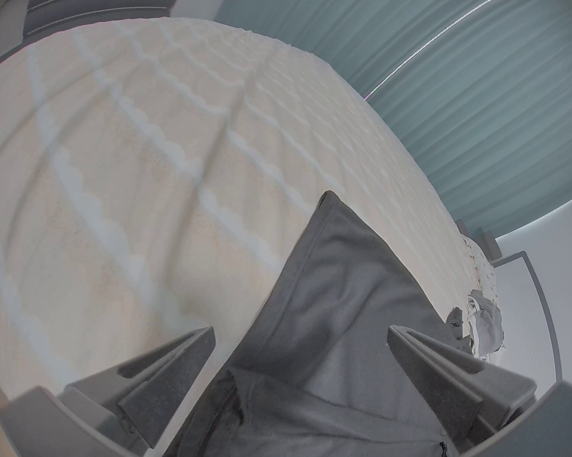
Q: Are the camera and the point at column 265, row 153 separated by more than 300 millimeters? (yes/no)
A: No
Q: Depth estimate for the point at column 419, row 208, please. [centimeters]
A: About 49.3 centimeters
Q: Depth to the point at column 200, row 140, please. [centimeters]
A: About 15.6 centimeters
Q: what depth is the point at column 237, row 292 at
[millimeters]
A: About 124 millimeters
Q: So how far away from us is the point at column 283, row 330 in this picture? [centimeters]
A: About 12.2 centimeters
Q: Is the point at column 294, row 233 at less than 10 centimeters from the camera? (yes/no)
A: No
